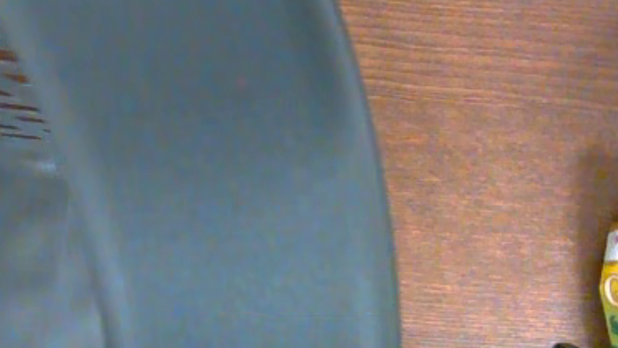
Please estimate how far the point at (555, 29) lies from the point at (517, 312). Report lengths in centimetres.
Roughly 16.3 cm.
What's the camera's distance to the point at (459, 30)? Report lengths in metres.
About 0.316 m from the camera.
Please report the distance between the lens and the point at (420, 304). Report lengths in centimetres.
30.8 cm or so.
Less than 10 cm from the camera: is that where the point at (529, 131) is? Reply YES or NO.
NO
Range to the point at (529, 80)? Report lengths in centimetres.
I'd estimate 31.4 cm.
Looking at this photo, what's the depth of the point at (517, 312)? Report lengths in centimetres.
Estimated at 30.7 cm.
